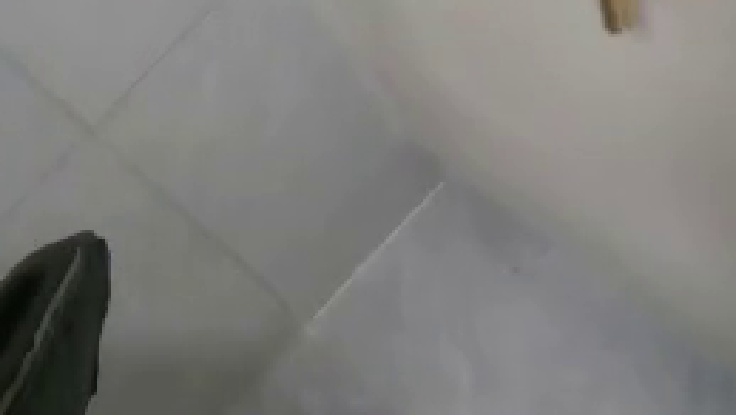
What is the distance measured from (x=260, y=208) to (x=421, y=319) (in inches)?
8.43

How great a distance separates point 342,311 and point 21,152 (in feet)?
1.382

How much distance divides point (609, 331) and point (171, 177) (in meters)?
0.444

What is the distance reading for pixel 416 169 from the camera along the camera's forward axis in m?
1.002

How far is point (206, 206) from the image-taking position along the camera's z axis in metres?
0.884

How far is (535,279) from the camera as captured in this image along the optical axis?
37.80 inches

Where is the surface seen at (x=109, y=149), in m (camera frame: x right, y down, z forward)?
(-0.214, -0.047, 0.781)

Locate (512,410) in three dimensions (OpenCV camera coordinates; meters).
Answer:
(0.144, 0.202, 0.905)

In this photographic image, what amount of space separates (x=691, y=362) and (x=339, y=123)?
0.408 metres

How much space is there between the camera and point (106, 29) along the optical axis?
717mm

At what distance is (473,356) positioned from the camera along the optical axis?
949 millimetres

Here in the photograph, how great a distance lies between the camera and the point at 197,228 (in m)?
0.889

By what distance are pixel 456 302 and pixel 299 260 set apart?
0.172m

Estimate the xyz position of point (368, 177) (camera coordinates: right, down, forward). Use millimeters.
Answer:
(0, -29, 972)

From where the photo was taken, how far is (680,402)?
844 millimetres

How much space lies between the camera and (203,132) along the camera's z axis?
2.748 ft

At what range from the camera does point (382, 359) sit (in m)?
0.993

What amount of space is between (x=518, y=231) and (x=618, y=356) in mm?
179
